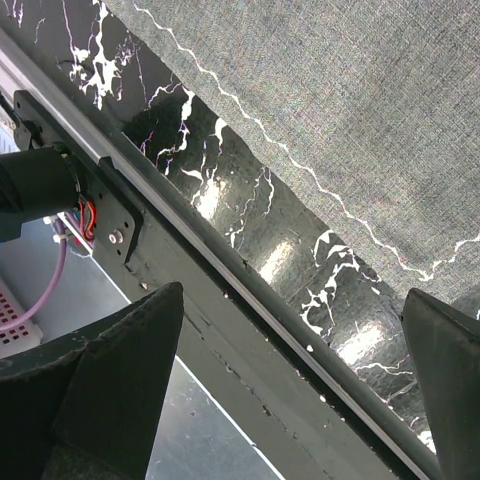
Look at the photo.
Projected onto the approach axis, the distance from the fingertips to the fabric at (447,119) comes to 85 millimetres.
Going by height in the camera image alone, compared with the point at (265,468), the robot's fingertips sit higher.
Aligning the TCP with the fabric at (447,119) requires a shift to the right.
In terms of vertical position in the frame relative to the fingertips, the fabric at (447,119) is further up.
